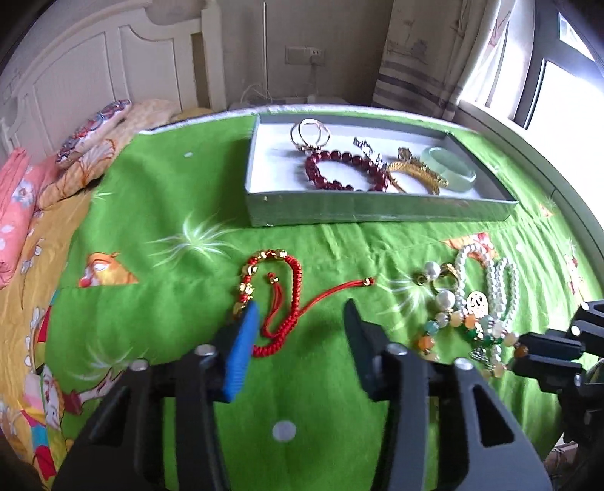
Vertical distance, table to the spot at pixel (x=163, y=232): 0 centimeters
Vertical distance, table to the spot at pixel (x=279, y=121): 2 centimeters
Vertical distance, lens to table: 13 centimeters
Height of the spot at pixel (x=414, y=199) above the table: 3 centimeters
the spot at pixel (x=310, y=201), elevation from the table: 2 centimeters
